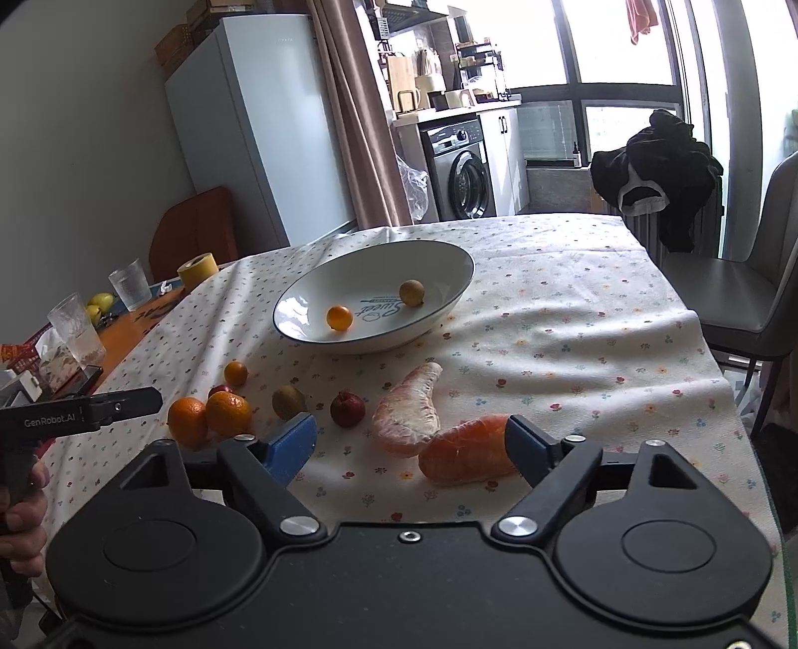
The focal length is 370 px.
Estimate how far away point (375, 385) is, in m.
0.300
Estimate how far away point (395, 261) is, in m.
0.443
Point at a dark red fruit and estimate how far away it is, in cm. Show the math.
Location: (347, 409)
Edge pixels: (334, 400), (361, 420)
Size in pixels = sqrt((361 - 334)^2 + (420 - 400)^2) = 34 px
Actual size: about 2.5 cm
Depth = focal length * actual size / size in pixels = 370 * 2.5 / 34 = 27.2 cm
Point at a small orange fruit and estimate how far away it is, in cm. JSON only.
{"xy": [228, 413], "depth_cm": 26.4}
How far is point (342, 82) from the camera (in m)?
1.139
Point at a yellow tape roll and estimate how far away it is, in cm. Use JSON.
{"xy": [195, 271], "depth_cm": 63.0}
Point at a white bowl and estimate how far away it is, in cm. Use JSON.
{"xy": [364, 280], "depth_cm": 44.1}
